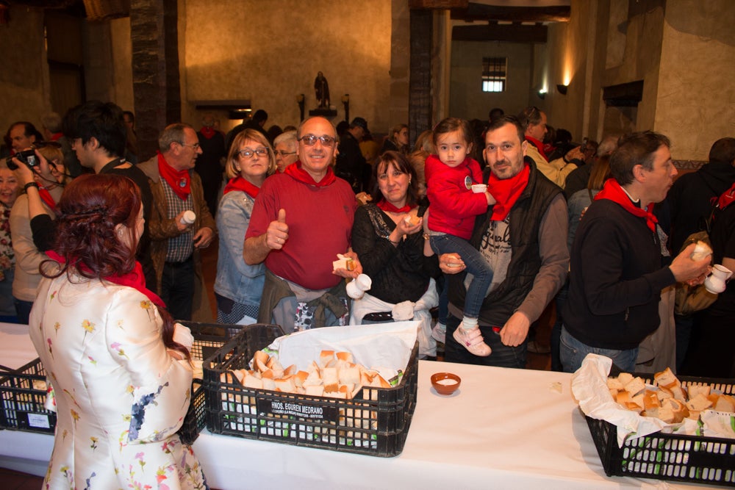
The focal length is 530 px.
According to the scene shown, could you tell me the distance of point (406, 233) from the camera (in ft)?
8.47

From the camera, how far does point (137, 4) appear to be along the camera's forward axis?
17.4 ft

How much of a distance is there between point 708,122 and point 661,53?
2.92 feet

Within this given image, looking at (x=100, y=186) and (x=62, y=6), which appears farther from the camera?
(x=62, y=6)

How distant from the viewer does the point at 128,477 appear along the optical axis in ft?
4.46

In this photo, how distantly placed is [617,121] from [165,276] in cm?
818

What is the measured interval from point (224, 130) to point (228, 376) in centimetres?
1359

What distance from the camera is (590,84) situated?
10.0 metres

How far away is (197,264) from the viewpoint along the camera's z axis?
3.71 meters

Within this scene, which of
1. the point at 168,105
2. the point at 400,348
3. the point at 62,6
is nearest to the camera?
the point at 400,348

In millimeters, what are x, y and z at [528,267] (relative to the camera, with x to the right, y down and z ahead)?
(707, 100, 2340)

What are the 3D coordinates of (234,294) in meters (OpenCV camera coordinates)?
(-0.75, 0.28, 2.99)

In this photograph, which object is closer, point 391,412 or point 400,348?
point 391,412

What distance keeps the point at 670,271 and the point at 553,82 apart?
14.8m

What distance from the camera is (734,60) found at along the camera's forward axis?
5.44 m

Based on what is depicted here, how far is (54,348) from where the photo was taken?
1312mm

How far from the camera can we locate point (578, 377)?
5.59 feet

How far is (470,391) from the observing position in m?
1.93

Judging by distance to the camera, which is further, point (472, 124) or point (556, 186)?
point (472, 124)

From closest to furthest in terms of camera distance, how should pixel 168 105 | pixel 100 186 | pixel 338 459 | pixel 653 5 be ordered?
1. pixel 100 186
2. pixel 338 459
3. pixel 168 105
4. pixel 653 5

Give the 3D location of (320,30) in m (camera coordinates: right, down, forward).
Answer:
(-1.17, -5.39, 13.35)

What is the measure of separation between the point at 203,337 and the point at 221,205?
114 centimetres

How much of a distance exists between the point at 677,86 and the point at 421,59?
110 inches
